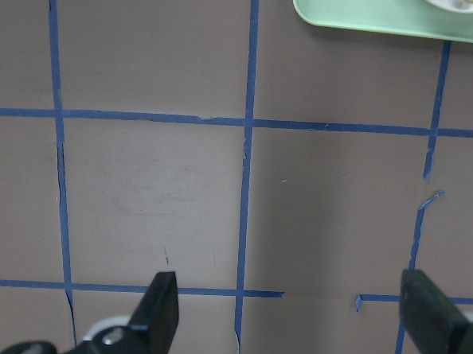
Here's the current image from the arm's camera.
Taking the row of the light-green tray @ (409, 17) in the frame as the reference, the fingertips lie below it.
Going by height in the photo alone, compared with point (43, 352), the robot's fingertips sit higher.
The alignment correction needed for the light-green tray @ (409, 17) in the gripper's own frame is 16.0cm to the right and 18.2cm up.
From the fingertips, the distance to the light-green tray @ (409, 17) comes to 41.5cm.
